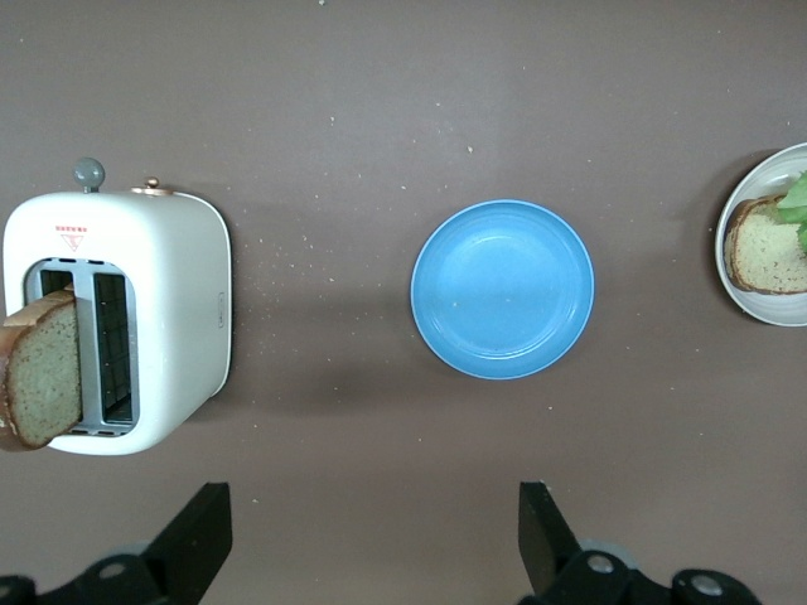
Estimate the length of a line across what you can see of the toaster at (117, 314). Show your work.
True size ≈ 21.8 cm
Edge pixels: (117, 193), (117, 454)
Apparent size = 454 - 193 = 261 px
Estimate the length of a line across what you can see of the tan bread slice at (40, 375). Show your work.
True size ≈ 11.1 cm
Edge pixels: (40, 299), (40, 446)
Apparent size = 446 - 299 = 147 px
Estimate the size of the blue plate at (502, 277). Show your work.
True size ≈ 19.9 cm
Edge pixels: (411, 289), (593, 289)
Apparent size = 593 - 411 = 182 px
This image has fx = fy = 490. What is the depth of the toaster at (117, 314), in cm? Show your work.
Distance = focal length × true size / apparent size = 490 × 21.8 / 261 = 40.9 cm
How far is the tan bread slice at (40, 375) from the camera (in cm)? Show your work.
Distance = focal length × true size / apparent size = 490 × 11.1 / 147 = 37.0 cm
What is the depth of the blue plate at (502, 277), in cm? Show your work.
Distance = focal length × true size / apparent size = 490 × 19.9 / 182 = 53.6 cm
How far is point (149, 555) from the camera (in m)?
0.115
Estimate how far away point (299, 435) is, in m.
0.587
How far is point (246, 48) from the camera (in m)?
0.497
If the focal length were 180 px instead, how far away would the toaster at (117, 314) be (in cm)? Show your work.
Distance = focal length × true size / apparent size = 180 × 21.8 / 261 = 15.0 cm
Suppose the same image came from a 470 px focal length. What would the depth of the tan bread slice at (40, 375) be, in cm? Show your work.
Distance = focal length × true size / apparent size = 470 × 11.1 / 147 = 35.5 cm
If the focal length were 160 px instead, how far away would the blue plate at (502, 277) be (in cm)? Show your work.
Distance = focal length × true size / apparent size = 160 × 19.9 / 182 = 17.5 cm
